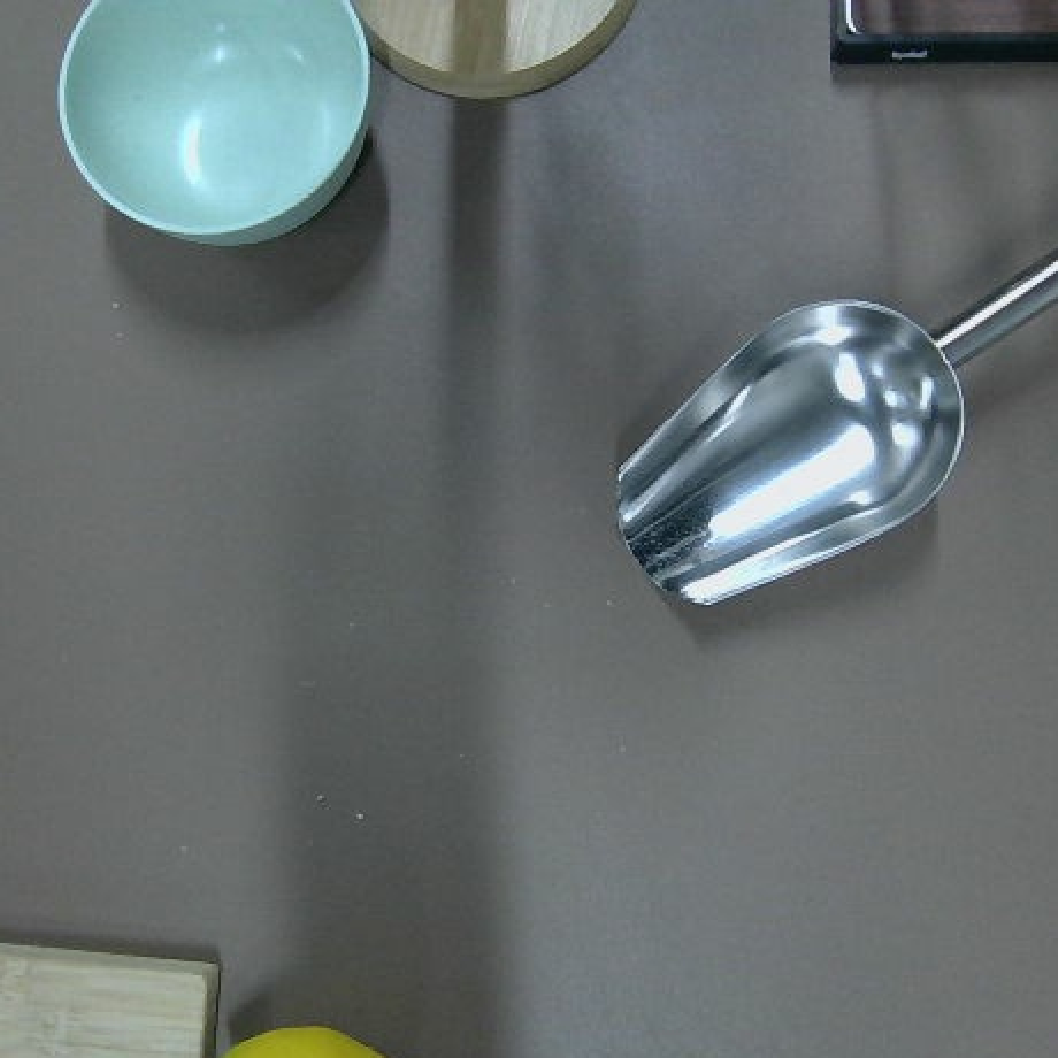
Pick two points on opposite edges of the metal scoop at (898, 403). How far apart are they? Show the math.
True span: about 8.4 cm
Edges: (847, 301), (940, 487)
Span in pixels = sqrt((940 - 847)^2 + (487 - 301)^2) = 208 px
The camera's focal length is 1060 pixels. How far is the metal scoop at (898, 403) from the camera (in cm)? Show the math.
Distance from the camera = focal length * true span / span in pixels = 1060 * 8.4 / 208 = 42.8 cm
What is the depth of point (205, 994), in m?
0.445
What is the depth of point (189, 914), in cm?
46.5
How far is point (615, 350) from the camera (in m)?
0.482
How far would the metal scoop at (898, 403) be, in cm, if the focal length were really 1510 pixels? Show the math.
Distance from the camera = focal length * true span / span in pixels = 1510 * 8.4 / 208 = 61.0 cm
